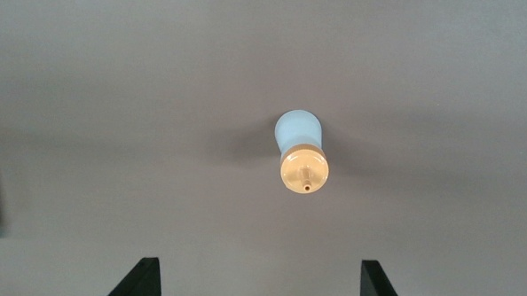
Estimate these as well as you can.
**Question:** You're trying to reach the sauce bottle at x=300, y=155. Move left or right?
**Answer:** right

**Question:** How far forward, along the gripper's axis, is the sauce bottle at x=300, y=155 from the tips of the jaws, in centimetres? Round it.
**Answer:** roughly 21 cm

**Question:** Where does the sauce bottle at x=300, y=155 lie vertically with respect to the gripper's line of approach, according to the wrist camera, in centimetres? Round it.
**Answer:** 2 cm up

